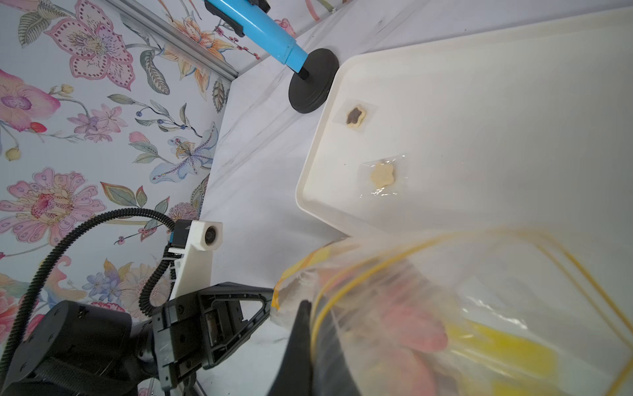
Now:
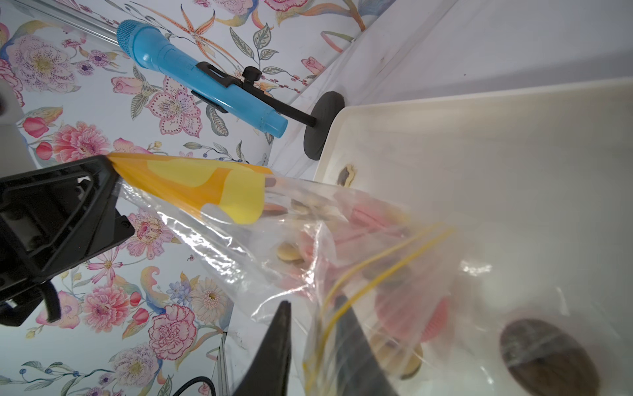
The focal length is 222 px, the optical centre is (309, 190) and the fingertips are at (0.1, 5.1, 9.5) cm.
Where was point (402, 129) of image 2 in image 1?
[419, 67]
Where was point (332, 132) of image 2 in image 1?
[337, 79]
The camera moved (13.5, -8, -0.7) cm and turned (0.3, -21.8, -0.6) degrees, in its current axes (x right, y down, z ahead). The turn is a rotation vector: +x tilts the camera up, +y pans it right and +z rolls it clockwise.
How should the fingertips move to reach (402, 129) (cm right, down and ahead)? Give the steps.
Same point in image 1: (419, 67)
Lens distortion: small
Corrected for the turn = (419, 67) rotated by (-0.3, 21.8, 0.6) degrees = (558, 29)
Parallax in x = 558 - 402 = 156 px
Pixels from centre = 558 - 309 = 249 px
Depth = (focal length * move right - pixels from centre * move ahead) / parallax = (222 * 13.5 - 249 * (-0.7)) / 156 = (2997 - (-174.3)) / 156 = 3171.3 / 156 = 20.3 cm
Right of the camera ~ 8.6 cm
Down from the camera ~ -5.2 cm
From the fingertips = (right, down, depth) - fingertips = (8.6, -5.2, 20.3) - (0.1, 5.1, 9.5) = (8.5, -10.3, 10.8) cm
Is that point where the fingertips would close? no
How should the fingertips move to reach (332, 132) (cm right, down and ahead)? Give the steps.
Same point in image 1: (337, 79)
Lens distortion: small
Corrected for the turn = (337, 79) rotated by (-0.3, 21.8, 0.6) degrees = (433, 66)
Parallax in x = 433 - 332 = 101 px
Pixels from centre = 433 - 309 = 124 px
Depth = (focal length * move right - pixels from centre * move ahead) / parallax = (222 * 13.5 - 124 * (-0.7)) / 101 = (2997 - (-86.8)) / 101 = 3083.8 / 101 = 30.5 cm
Right of the camera ~ 3.2 cm
Down from the camera ~ -7.4 cm
From the fingertips = (right, down, depth) - fingertips = (3.2, -7.4, 30.5) - (0.1, 5.1, 9.5) = (3.1, -12.5, 21.0) cm
Is that point where the fingertips would close? no
